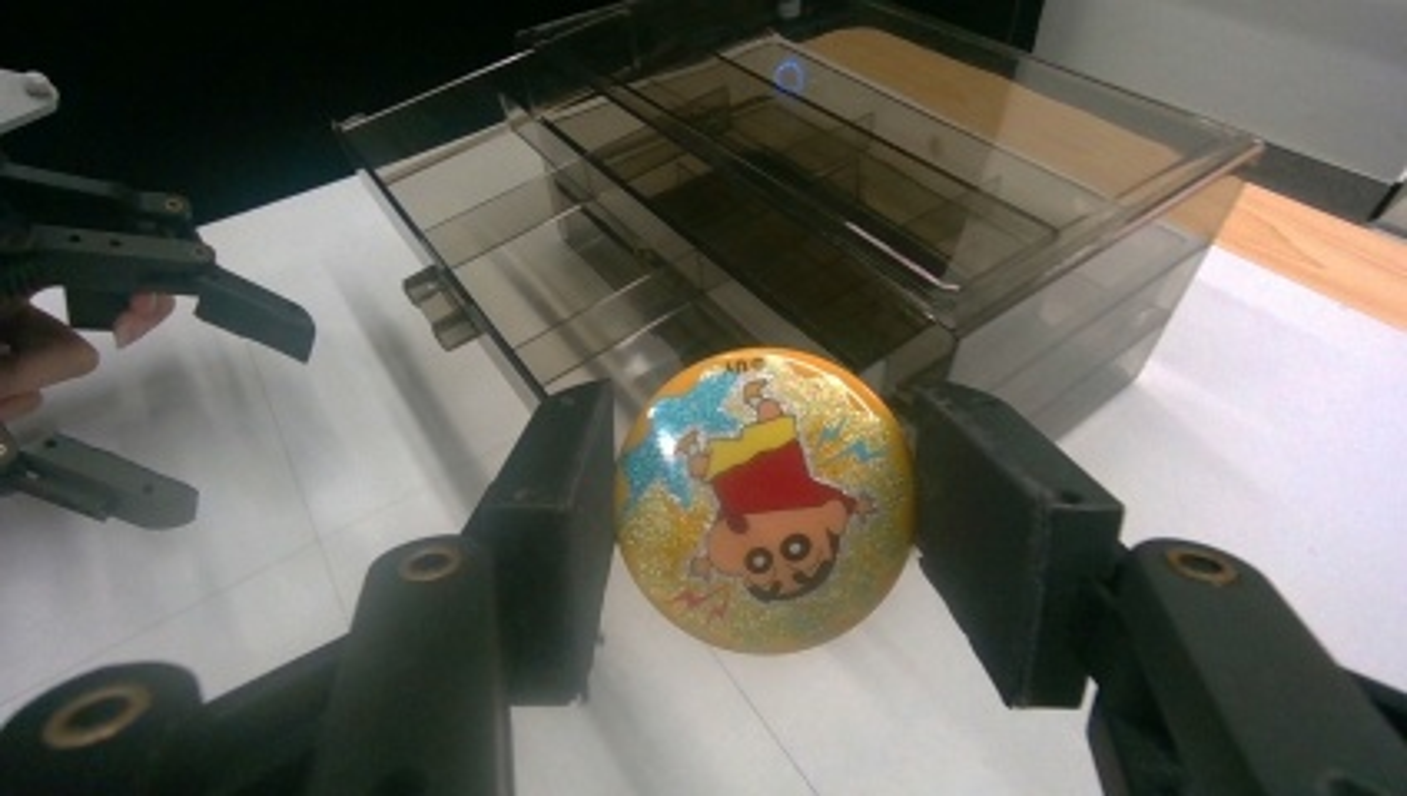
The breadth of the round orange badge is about 0.04 metres.
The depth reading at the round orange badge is 0.08 metres.
